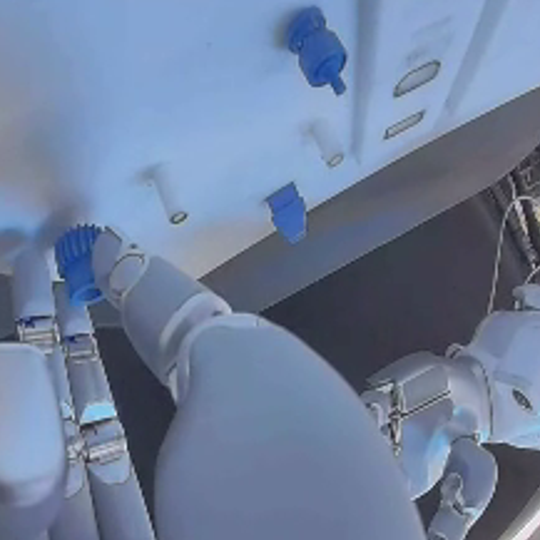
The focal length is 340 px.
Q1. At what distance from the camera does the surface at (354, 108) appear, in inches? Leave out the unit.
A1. 6.3

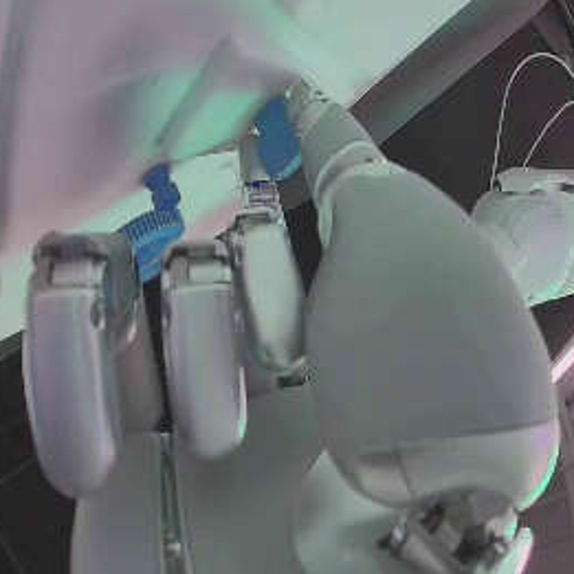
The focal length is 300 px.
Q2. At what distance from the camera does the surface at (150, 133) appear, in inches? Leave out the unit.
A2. 3.9

